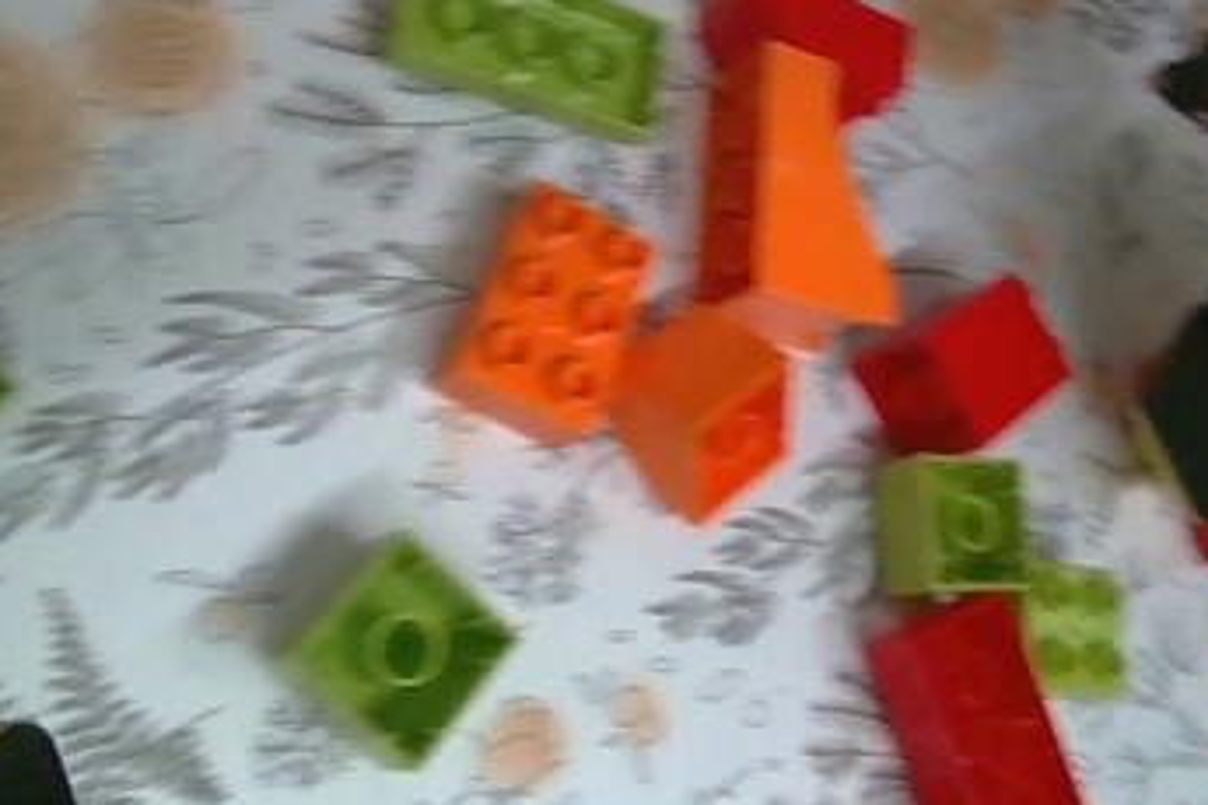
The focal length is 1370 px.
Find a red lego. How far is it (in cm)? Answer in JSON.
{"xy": [992, 785], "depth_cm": 30.9}
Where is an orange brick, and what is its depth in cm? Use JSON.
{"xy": [533, 365], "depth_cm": 28.2}
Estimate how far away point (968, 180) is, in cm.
38.8
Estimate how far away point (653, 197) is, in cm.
33.2
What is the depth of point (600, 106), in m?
0.32
